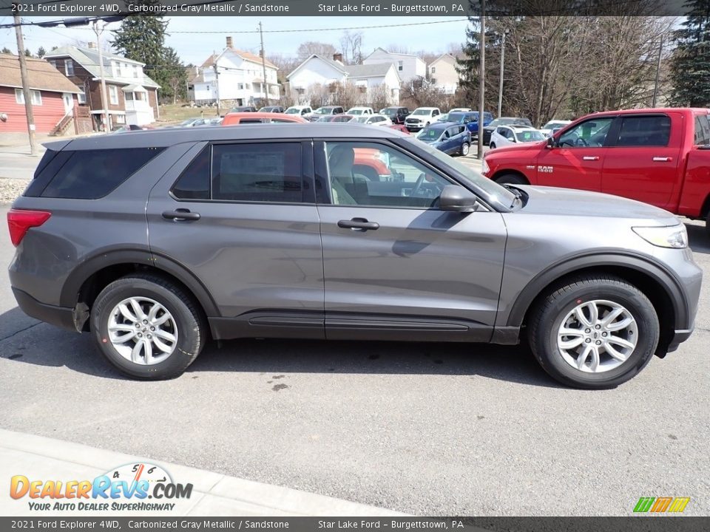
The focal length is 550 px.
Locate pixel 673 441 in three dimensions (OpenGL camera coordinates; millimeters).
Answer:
(1820, -1004, -3148)

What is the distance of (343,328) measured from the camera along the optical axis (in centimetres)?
382

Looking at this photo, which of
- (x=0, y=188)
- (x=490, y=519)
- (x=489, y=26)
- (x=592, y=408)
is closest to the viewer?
(x=490, y=519)

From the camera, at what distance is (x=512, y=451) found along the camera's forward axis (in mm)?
3080

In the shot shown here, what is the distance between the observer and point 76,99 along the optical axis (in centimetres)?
5094

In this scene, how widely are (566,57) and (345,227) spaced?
4257 centimetres

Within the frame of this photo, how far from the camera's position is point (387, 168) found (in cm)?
384

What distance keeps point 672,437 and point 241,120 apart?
42.5 feet

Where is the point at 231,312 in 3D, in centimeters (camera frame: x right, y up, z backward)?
(-87, -33, -389)

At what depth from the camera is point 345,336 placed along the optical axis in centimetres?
387

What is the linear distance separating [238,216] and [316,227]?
0.55 m

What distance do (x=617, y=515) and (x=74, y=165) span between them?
4118 mm

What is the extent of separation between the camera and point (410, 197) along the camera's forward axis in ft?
12.4

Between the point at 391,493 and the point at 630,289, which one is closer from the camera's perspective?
the point at 391,493

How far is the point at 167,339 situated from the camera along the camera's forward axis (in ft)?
12.9

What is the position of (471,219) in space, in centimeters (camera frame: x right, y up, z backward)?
(77, 31, -363)

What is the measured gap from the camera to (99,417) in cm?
351

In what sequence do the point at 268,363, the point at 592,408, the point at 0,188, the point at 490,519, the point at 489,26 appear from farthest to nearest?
the point at 489,26 → the point at 0,188 → the point at 268,363 → the point at 592,408 → the point at 490,519

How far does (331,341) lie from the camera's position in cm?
464

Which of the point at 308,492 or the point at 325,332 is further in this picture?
the point at 325,332

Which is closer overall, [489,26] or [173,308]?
[173,308]

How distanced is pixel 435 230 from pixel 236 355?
6.42 ft

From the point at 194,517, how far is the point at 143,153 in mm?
2588
